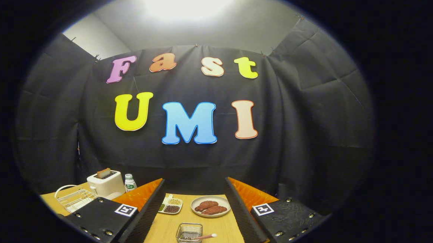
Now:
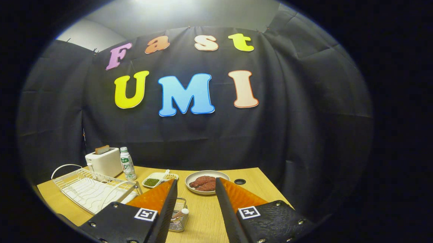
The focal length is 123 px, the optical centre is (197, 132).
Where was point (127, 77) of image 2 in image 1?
[130, 96]
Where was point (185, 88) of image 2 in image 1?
[189, 117]
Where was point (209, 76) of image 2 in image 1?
[214, 106]
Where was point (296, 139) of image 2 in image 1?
[290, 166]
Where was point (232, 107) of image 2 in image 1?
[233, 138]
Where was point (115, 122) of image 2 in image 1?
[114, 143]
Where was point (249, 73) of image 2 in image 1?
[251, 103]
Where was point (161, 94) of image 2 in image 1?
[165, 120]
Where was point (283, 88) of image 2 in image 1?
[281, 118]
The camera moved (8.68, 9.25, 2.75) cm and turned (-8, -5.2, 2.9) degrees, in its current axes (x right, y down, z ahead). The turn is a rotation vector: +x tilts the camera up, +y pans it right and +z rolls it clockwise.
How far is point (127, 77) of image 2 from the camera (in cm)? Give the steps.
Match in image 1: (130, 96)
Lens distortion: too large to triangulate
Depth by eye ≈ 72.8 cm
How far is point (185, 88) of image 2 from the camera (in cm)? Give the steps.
Match in image 1: (189, 117)
Lens distortion: too large to triangulate
Depth by eye ≈ 72.3 cm
